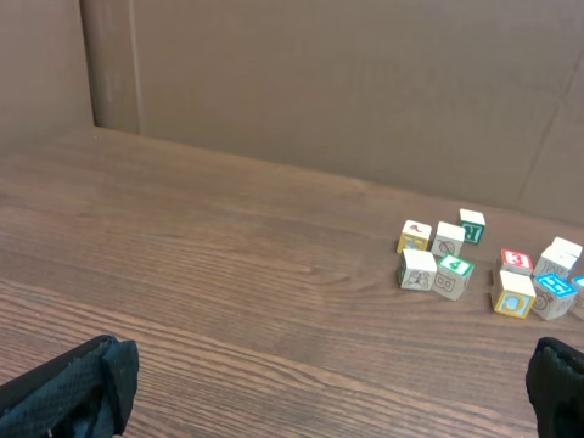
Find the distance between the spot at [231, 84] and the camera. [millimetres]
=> Roughly 662 mm.
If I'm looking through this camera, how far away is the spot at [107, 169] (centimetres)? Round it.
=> I'd estimate 57 cm.
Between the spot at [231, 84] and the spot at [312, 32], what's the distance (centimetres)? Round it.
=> The distance is about 16 cm.
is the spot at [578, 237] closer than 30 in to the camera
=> yes
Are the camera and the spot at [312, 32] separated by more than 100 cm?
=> no
